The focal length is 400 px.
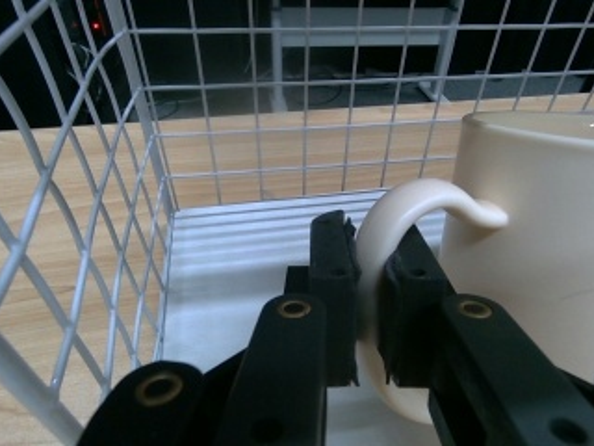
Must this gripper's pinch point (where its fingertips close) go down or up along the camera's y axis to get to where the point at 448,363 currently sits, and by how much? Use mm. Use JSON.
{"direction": "down", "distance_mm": 17}

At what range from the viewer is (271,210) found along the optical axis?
236 millimetres

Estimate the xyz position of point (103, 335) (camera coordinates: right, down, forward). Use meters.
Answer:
(-0.091, 0.053, 0.194)

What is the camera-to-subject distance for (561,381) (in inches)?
2.05

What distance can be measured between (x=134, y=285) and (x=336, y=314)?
0.106 m

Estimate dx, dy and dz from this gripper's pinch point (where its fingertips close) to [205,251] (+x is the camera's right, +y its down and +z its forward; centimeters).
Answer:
(-6.4, 0.7, 10.0)

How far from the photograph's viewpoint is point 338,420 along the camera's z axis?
0.149 meters

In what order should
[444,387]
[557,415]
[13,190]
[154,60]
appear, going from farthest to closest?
[154,60] > [13,190] > [444,387] > [557,415]

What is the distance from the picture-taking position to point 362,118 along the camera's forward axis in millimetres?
345

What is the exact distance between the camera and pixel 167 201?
0.778 feet

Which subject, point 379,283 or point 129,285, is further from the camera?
point 129,285

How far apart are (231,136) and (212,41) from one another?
106.9cm

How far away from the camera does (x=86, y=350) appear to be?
100 millimetres

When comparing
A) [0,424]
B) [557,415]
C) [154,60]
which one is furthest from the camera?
[154,60]

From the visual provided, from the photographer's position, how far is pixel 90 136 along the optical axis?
32.0cm

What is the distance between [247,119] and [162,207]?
0.127 meters

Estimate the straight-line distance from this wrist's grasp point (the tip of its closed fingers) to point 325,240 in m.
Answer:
0.024

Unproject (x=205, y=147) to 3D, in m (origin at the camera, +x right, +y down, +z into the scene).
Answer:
(-0.069, -0.057, 0.311)

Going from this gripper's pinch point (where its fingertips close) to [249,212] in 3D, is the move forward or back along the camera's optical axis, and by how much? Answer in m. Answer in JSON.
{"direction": "forward", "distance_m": 0.123}

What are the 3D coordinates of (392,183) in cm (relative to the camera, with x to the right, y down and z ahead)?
(6.7, -2.8, 27.6)

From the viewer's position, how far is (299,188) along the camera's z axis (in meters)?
0.273

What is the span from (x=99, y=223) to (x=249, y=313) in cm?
12.5

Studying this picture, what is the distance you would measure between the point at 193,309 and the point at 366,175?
153 mm

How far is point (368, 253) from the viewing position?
8.7 centimetres

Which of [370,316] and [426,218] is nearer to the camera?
[370,316]

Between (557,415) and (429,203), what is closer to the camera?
(557,415)
